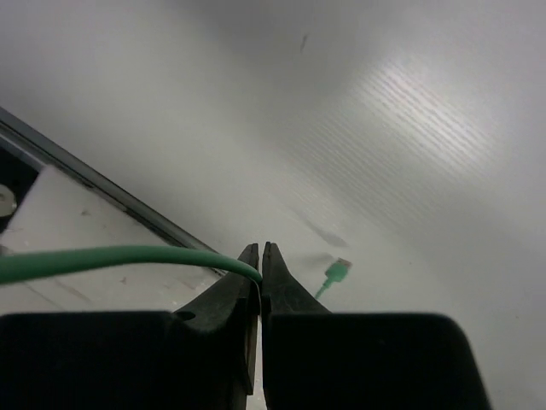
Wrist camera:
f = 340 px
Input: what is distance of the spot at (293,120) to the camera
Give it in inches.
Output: approximately 10.8 inches
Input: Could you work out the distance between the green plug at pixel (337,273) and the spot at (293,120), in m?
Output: approximately 0.140 meters
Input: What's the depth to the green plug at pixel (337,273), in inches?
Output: approximately 12.1 inches
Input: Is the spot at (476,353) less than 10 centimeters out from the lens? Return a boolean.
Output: false
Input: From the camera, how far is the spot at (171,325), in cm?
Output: approximately 3.4 centimeters
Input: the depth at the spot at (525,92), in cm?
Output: approximately 27.1 centimeters
